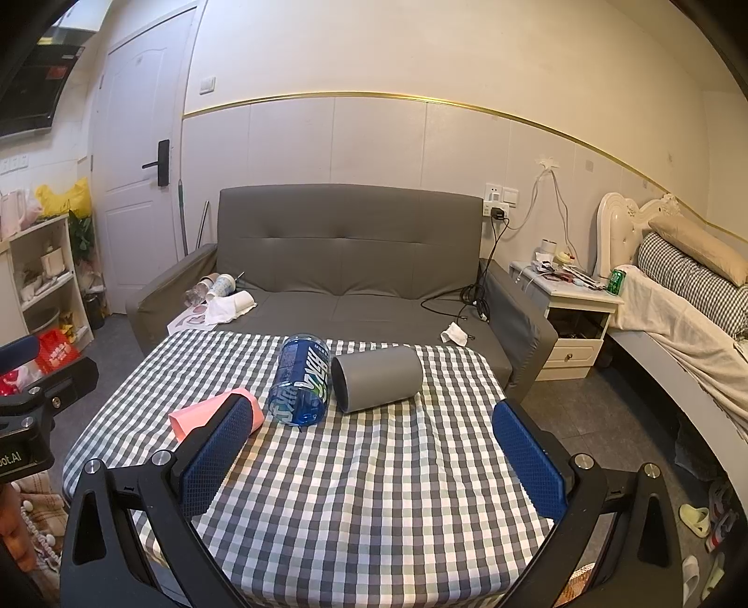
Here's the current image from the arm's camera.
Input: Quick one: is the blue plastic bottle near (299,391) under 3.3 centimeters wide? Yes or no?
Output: no
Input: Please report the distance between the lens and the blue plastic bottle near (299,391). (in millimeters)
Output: 293 millimeters
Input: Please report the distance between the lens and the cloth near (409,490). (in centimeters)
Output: 25.1 centimeters
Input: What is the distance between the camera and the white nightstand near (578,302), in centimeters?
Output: 100.1 centimeters
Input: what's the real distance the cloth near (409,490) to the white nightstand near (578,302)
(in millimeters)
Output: 1140 millimeters
